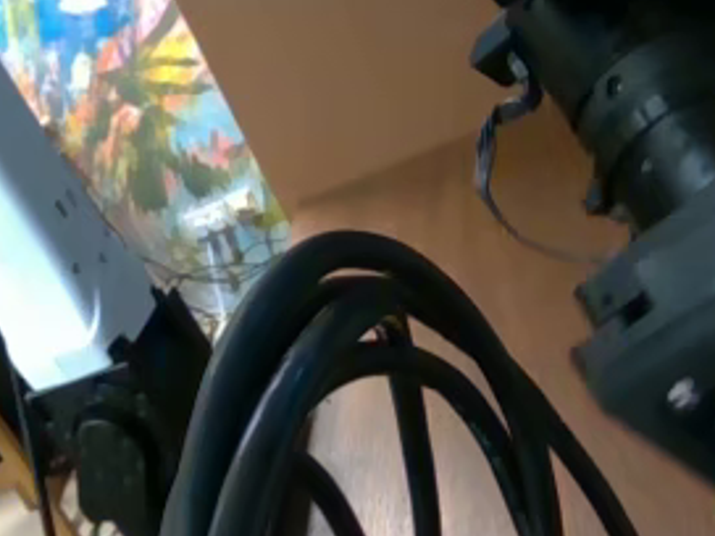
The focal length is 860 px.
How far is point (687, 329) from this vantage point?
205mm

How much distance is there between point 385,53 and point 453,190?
165mm

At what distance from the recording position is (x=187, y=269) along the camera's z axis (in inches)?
111.73

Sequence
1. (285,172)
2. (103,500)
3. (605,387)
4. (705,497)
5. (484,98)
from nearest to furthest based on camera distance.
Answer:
1. (605,387)
2. (103,500)
3. (705,497)
4. (484,98)
5. (285,172)

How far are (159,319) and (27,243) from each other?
79mm

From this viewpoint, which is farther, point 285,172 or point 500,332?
point 285,172

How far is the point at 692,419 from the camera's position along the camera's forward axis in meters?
0.21

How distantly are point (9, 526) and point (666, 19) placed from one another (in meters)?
2.31

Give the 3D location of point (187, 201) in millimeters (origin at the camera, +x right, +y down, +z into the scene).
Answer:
(-552, -217, 2725)

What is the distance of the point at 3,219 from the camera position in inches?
12.92

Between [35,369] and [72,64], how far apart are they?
7.946 ft

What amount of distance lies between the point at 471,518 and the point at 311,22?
0.57 meters

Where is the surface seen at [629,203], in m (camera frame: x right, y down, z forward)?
(0.075, -0.018, 0.260)

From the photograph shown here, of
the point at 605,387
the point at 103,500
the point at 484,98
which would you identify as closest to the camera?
the point at 605,387

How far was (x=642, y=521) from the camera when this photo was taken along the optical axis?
0.40 metres

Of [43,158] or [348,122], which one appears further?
[348,122]

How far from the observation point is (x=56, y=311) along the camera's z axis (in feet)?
1.13

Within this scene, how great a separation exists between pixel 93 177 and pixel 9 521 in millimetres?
1133

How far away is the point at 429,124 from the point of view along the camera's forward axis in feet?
2.97

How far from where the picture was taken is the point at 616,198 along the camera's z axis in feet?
0.87

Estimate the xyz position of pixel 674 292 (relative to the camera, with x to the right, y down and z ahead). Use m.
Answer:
(0.071, 0.006, 0.211)

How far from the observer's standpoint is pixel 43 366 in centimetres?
35.5

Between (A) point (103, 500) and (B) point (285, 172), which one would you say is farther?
(B) point (285, 172)
